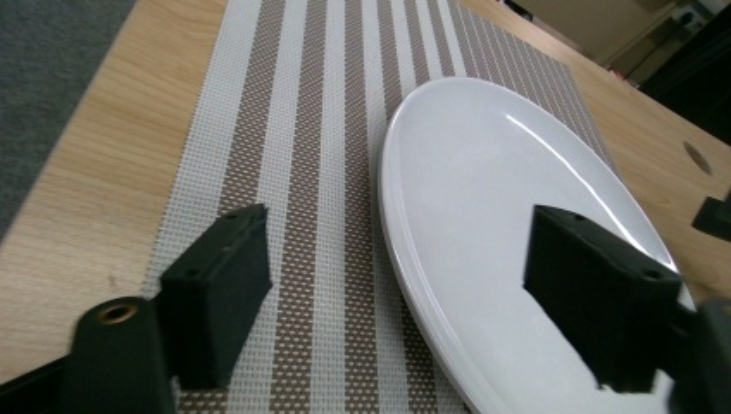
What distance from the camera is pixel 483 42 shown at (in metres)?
0.290

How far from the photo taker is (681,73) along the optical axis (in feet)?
4.210

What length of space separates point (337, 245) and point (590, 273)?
0.266 ft

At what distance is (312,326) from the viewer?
116 millimetres

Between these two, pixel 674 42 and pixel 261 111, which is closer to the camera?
pixel 261 111

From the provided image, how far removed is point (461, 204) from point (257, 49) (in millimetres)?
116

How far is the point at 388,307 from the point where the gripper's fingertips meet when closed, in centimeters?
3.4

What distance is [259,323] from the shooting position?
10.9cm

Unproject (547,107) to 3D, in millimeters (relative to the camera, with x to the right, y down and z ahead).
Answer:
(141, -77, 289)

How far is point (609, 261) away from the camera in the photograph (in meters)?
0.072

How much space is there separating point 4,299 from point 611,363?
131mm

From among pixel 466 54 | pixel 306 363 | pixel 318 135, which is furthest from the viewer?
pixel 466 54

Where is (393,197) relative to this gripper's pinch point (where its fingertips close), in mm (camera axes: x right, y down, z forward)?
(0, -11, 20)

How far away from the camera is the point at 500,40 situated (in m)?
0.309

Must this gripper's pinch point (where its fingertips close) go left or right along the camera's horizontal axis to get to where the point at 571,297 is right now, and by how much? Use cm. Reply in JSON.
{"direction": "right", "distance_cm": 3.6}

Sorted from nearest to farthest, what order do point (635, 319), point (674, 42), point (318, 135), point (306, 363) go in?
point (635, 319), point (306, 363), point (318, 135), point (674, 42)

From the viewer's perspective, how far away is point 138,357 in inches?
2.05

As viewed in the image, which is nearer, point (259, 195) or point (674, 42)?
point (259, 195)

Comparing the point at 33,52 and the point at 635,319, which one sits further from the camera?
the point at 33,52

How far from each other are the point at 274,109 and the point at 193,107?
3.1 centimetres

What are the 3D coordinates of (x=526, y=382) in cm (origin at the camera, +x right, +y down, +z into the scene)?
(6.3, 6.9, 14.6)

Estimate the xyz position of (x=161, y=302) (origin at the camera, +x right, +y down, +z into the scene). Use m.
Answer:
(-0.036, 0.017, 0.065)

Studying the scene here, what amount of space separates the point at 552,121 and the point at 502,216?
88mm

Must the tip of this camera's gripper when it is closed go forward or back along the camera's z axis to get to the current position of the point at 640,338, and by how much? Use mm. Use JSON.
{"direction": "back", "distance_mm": 46}

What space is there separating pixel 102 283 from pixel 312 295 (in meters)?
0.057

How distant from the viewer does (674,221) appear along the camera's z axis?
12.03 inches

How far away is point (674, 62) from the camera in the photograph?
1.324 m
